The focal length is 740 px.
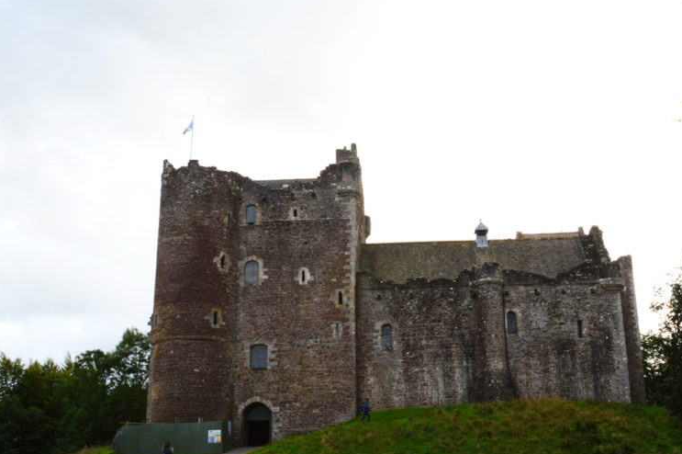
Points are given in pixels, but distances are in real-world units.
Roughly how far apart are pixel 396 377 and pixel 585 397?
9.97m

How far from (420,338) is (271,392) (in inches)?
336

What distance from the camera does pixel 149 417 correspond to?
124 ft

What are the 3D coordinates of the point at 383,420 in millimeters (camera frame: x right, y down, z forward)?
(2053, 9407, 35855)

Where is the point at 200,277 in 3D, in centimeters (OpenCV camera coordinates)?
(-740, 266, 3970)

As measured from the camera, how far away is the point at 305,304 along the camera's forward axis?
4088cm

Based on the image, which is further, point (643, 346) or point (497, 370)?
point (643, 346)

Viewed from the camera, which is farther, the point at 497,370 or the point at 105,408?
the point at 105,408

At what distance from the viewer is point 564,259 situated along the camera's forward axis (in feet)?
142

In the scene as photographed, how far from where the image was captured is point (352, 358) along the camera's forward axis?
39661 millimetres

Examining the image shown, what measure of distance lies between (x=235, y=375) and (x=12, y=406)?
910 inches

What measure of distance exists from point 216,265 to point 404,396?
40.5 ft

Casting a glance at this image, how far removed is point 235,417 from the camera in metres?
39.2

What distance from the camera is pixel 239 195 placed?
4319 centimetres

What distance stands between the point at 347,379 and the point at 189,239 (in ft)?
36.7

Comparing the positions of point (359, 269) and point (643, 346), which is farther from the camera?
point (643, 346)

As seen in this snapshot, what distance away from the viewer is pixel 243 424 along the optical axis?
39220 mm

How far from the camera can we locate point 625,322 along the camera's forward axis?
133 ft

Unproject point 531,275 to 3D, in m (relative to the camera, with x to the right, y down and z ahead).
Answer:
(10.57, 2.68, 40.90)

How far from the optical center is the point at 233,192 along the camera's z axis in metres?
42.9

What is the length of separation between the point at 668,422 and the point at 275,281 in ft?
70.0
